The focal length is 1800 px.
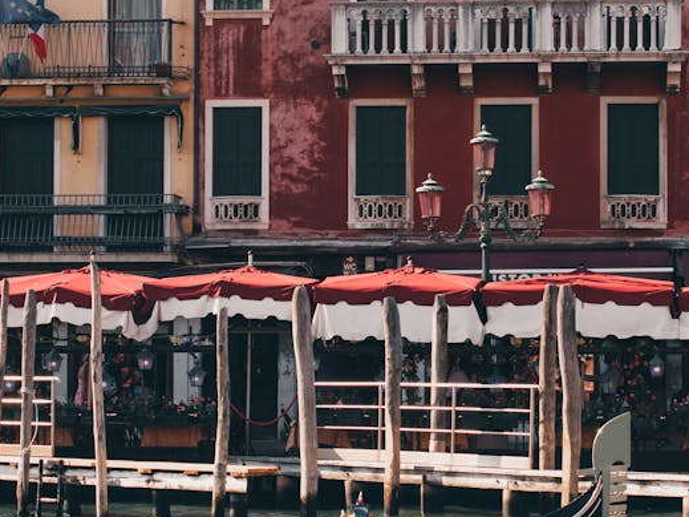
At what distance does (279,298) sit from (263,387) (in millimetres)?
4787

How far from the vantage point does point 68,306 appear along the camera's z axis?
66.0ft

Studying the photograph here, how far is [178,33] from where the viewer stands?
24792 millimetres

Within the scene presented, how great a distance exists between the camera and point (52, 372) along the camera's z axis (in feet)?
76.0

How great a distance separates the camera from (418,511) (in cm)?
1881

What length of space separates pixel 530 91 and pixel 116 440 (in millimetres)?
7612

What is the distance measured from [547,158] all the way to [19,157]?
7308mm

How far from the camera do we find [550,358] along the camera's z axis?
1752 cm

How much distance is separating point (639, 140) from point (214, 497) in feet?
29.6

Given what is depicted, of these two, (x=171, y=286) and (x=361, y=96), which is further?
(x=361, y=96)

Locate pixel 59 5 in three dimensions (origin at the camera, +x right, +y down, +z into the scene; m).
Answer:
(-3.98, -3.51, 24.97)

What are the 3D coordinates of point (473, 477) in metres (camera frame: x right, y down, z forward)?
(1.28, 2.19, 17.99)

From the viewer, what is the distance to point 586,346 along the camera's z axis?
21662 mm

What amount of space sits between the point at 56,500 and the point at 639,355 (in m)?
7.24

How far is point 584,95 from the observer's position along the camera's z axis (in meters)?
24.2

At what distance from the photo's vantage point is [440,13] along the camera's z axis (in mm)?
24099

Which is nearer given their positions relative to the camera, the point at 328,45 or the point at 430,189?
the point at 430,189

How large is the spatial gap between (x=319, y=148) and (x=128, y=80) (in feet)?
9.07

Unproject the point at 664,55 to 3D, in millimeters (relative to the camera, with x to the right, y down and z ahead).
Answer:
(4164, -2645, 23639)

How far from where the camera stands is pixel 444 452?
19644mm
